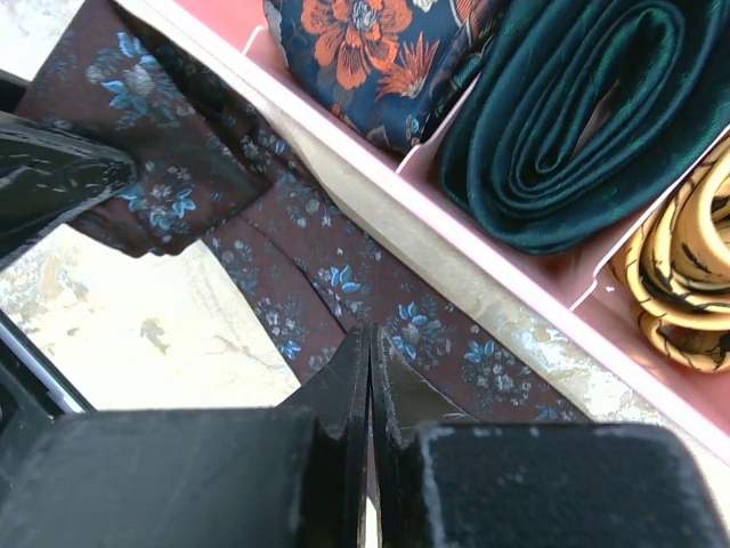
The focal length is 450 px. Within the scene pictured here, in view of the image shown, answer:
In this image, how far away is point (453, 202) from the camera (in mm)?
139

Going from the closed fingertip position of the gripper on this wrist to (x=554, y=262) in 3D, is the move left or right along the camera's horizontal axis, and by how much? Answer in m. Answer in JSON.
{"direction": "right", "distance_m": 0.059}

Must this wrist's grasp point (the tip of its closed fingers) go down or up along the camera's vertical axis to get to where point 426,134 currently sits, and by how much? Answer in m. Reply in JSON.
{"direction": "up", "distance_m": 0.058}

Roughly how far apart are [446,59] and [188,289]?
0.19 meters

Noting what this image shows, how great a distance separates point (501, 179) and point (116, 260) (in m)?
0.22

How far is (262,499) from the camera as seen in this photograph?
0.100 feet

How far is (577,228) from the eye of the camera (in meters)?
0.12

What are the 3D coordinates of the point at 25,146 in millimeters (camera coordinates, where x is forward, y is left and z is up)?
(123, 97, 37)

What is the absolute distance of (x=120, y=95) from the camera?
141 millimetres

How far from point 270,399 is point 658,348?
7.07 inches

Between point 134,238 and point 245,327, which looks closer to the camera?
point 134,238

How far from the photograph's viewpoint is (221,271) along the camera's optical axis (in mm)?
236

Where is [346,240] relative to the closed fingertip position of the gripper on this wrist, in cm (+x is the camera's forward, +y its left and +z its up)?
(5.7, 1.1, 3.7)

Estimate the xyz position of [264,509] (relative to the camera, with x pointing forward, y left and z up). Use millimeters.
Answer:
(30, 8, -16)

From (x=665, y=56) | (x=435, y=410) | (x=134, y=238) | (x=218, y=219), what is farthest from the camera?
(x=218, y=219)

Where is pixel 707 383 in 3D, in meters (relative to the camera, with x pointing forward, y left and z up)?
(0.143, -0.108, -0.033)

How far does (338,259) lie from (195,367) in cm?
10.9

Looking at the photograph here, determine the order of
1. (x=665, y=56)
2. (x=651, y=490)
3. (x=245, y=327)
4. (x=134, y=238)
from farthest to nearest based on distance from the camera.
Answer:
(x=245, y=327)
(x=134, y=238)
(x=665, y=56)
(x=651, y=490)

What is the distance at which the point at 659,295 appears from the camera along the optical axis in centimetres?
13.0

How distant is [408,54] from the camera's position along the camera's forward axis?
0.418 ft

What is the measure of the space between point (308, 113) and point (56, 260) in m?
0.23

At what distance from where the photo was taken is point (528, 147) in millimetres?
144

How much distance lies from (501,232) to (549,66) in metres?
0.05

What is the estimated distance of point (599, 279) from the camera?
0.17m

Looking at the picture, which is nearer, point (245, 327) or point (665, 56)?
point (665, 56)

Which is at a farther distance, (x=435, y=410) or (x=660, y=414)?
(x=660, y=414)

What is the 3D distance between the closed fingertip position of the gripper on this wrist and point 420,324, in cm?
5.6
